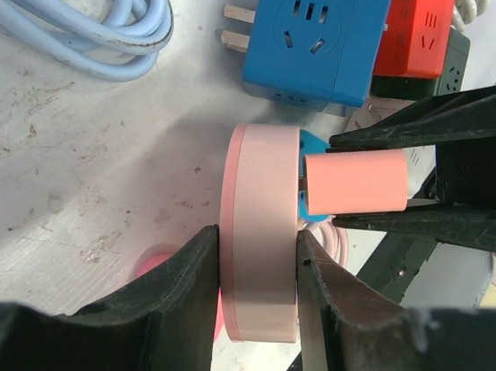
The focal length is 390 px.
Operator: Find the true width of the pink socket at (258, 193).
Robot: About 27 mm.
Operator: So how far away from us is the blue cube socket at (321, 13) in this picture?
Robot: Roughly 174 mm.
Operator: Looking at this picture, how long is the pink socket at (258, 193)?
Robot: About 88 mm, I think.
